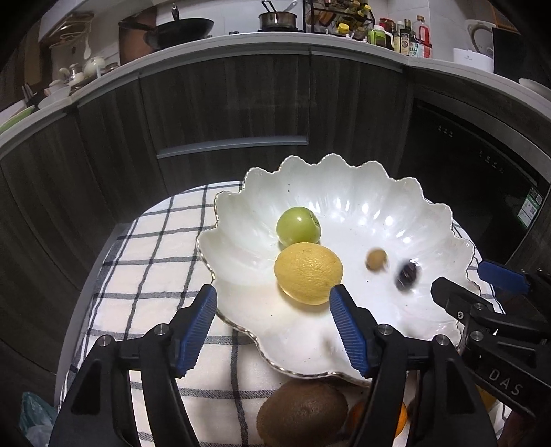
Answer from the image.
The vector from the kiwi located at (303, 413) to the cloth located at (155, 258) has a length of 24cm.
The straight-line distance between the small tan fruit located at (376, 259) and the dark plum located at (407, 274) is 4cm.
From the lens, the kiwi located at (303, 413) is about 9cm away.
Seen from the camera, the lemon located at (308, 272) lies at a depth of 16cm.
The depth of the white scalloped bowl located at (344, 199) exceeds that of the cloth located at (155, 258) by 4cm.
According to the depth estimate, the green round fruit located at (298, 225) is 21cm from the camera.
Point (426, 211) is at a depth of 22cm.
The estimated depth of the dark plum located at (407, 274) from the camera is 19cm.
